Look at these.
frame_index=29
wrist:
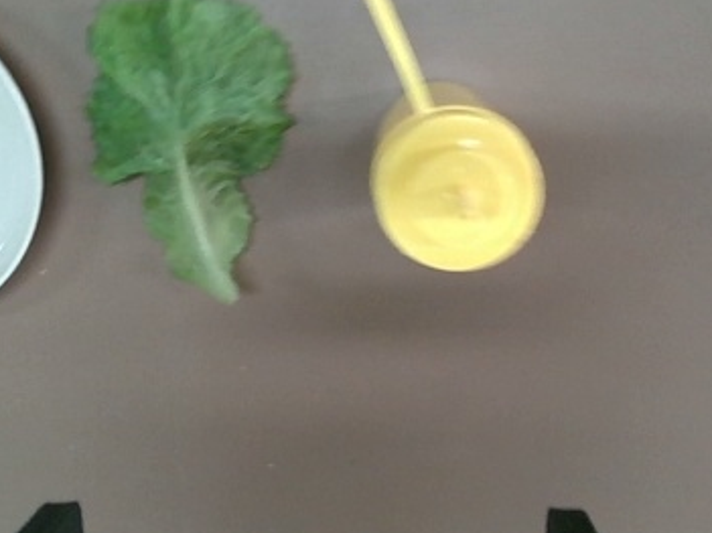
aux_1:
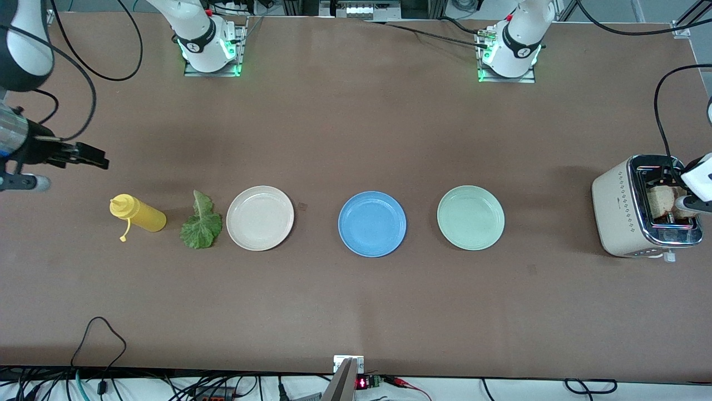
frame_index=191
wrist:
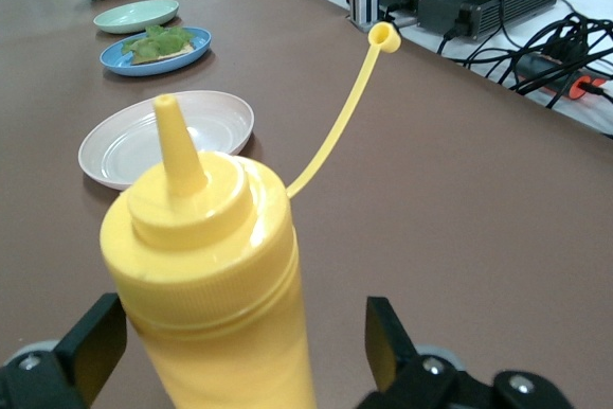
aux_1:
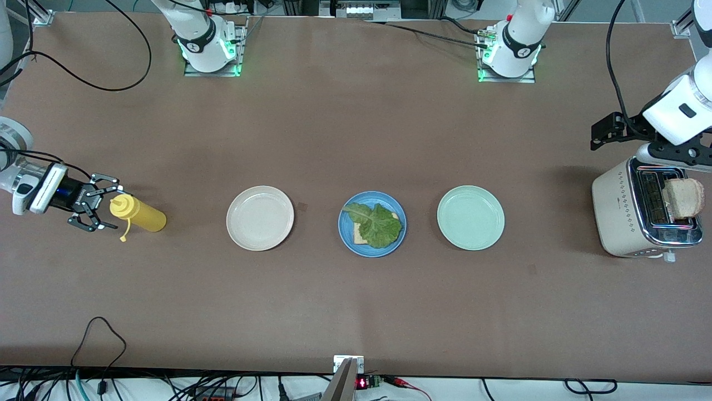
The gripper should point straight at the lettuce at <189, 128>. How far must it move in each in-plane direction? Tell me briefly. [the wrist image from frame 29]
Shift 8.9cm to the left and 9.1cm up.

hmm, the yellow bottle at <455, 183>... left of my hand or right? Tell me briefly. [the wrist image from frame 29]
I'd say right.

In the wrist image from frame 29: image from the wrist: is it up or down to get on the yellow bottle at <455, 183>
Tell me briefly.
Up, in the image.

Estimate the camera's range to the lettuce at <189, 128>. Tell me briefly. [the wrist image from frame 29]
Approximately 43.8cm.

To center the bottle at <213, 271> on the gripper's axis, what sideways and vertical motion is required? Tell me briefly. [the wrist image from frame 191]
Needs 0.6cm to the left and 3.6cm up to point at the bottle at <213, 271>.

